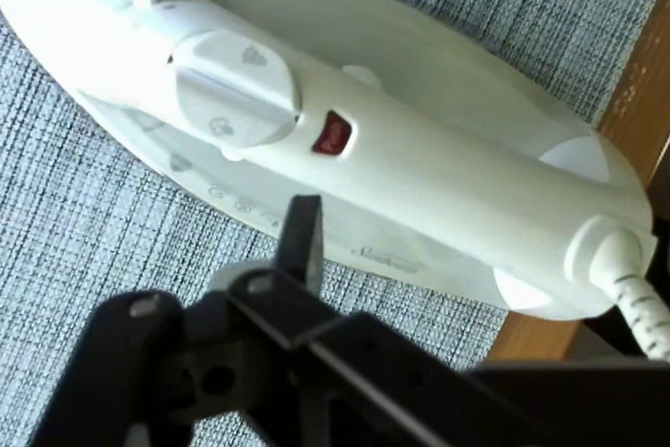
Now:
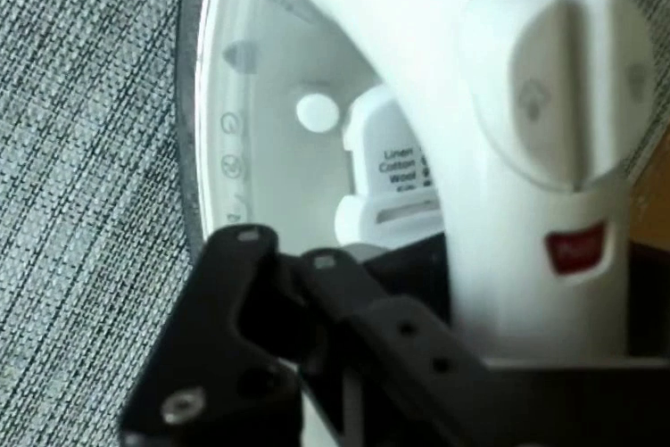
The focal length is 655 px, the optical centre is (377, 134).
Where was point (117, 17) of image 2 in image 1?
hidden
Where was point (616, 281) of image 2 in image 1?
moved
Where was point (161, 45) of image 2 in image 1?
hidden
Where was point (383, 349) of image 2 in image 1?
on the gripper
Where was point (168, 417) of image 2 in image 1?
on the gripper
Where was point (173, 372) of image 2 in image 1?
on the gripper
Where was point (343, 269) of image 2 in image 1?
on the gripper
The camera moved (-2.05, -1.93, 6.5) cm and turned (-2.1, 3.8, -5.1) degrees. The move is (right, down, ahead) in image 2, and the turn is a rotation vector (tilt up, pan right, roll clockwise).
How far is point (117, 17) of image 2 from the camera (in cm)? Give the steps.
Match in image 1: hidden, so can't triangulate
Estimated depth: about 19.3 cm
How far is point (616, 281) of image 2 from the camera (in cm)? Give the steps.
Match in image 1: it moved, so can't triangulate
Estimated depth: about 12.1 cm
